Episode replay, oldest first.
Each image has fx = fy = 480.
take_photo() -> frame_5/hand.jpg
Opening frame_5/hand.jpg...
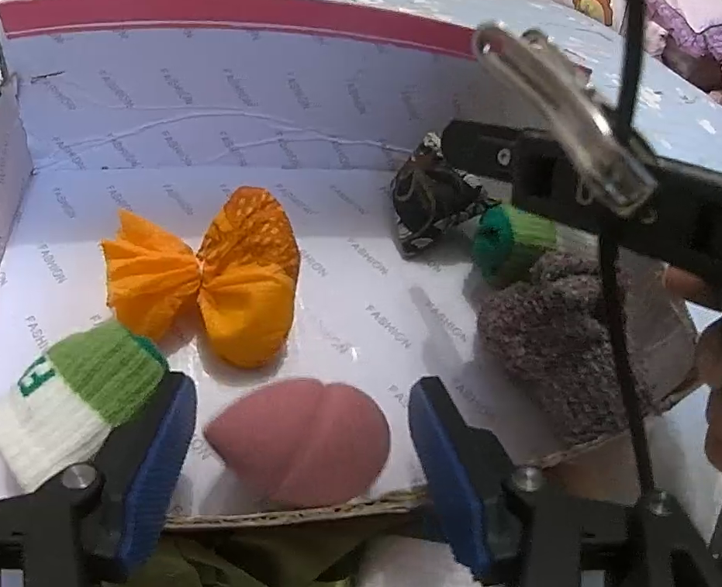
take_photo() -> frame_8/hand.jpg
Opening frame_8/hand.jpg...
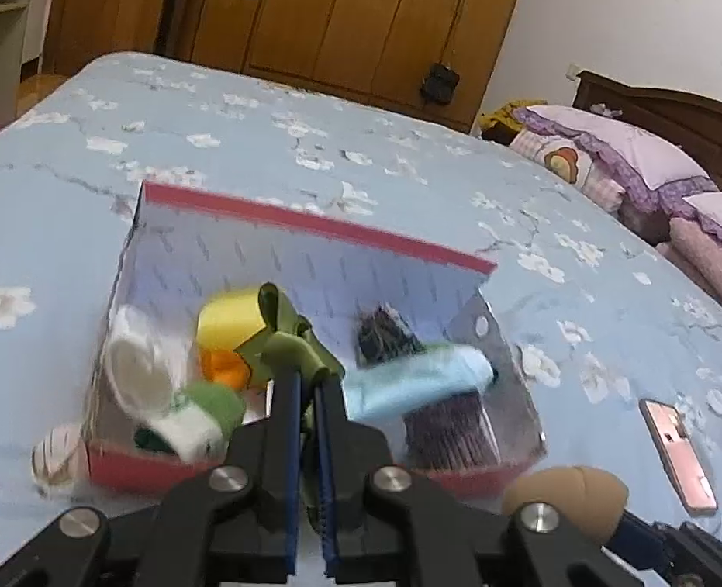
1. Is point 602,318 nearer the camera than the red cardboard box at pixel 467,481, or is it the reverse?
The red cardboard box at pixel 467,481
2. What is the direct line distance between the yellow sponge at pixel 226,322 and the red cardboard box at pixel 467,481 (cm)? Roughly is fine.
17 cm
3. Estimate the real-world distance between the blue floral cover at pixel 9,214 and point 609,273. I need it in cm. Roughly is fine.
95 cm
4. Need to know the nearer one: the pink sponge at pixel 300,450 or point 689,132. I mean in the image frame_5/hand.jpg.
The pink sponge at pixel 300,450
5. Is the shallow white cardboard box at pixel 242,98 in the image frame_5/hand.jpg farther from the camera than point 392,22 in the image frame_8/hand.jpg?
No
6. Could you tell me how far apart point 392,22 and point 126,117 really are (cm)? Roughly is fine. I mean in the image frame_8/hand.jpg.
246 cm
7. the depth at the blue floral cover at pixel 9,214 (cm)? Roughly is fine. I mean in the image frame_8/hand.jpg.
34 cm
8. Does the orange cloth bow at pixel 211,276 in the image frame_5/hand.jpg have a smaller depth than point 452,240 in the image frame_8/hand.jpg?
Yes
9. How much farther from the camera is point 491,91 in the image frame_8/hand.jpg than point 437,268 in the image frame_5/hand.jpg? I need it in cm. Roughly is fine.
276 cm
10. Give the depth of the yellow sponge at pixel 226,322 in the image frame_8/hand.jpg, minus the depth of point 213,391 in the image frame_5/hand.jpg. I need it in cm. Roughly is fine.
12 cm
